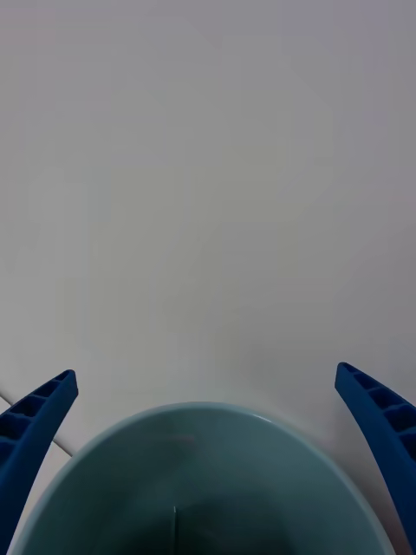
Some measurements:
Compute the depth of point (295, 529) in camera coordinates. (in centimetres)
That's 20.8 centimeters.
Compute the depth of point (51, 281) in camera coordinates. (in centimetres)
That's 30.2 centimeters.
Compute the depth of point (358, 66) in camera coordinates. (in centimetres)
That's 14.1 centimeters.
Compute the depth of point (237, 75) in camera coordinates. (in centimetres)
That's 16.4 centimeters.
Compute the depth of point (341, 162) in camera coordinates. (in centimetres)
That's 15.1 centimeters.
